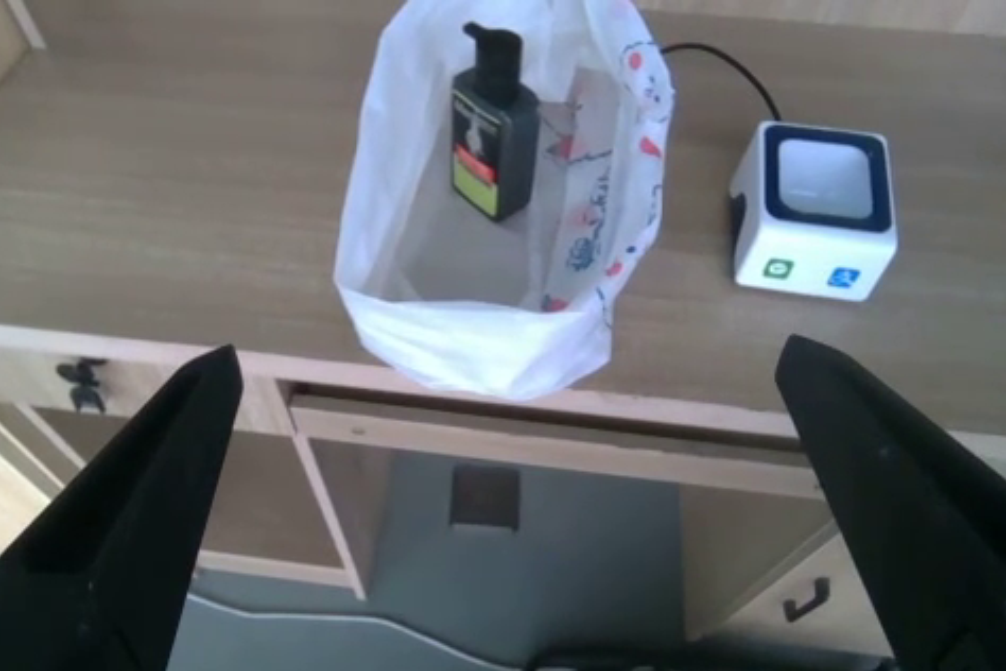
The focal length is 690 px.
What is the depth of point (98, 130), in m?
0.594
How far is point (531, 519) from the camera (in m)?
1.152
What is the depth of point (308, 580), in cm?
106.7
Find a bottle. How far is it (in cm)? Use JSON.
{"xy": [495, 117], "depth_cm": 46.2}
